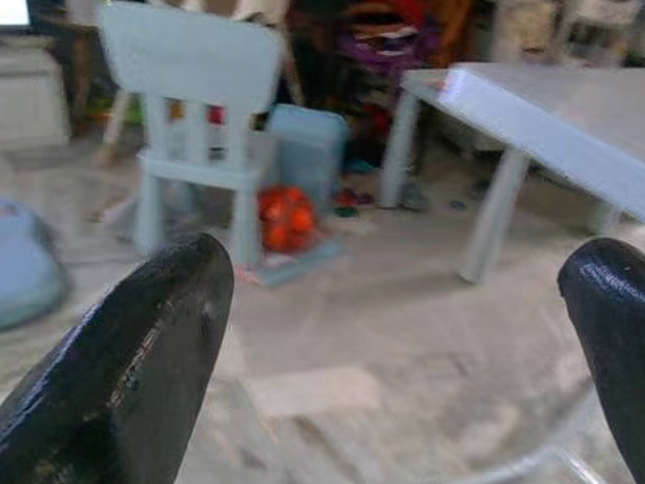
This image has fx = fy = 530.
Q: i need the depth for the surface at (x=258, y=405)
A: 1.089 metres
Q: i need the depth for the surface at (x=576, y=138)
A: 0.443 metres
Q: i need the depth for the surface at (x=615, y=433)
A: 0.089 metres
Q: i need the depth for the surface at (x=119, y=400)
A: 0.062 metres
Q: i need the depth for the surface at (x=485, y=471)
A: 1.026 metres
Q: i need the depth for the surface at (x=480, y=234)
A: 1.451 metres
